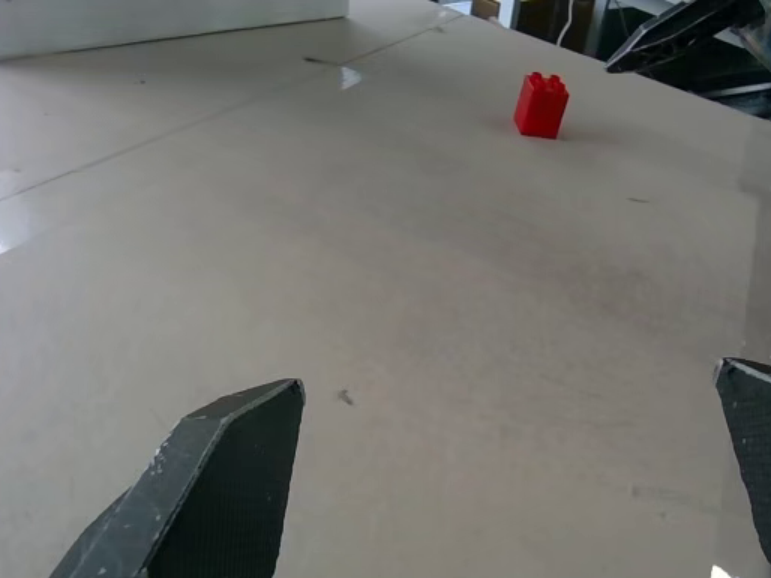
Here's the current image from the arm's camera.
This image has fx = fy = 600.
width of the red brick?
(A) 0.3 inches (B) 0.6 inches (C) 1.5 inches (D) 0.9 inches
(C) 1.5 inches
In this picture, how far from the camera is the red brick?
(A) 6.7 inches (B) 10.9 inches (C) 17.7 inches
(C) 17.7 inches
